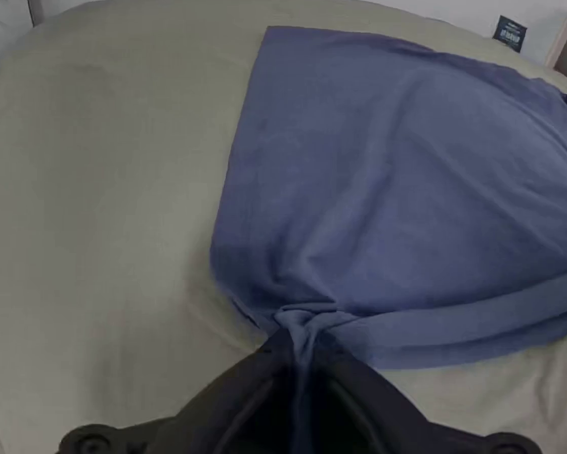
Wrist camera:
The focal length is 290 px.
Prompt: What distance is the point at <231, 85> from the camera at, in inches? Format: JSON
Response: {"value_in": 10.3}

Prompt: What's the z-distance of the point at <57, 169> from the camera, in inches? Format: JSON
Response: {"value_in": 7.5}

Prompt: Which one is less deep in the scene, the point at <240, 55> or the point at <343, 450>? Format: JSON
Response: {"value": "point at <343, 450>"}

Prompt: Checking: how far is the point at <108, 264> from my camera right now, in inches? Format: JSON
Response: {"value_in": 6.0}

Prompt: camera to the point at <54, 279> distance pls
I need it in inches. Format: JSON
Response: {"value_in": 5.6}

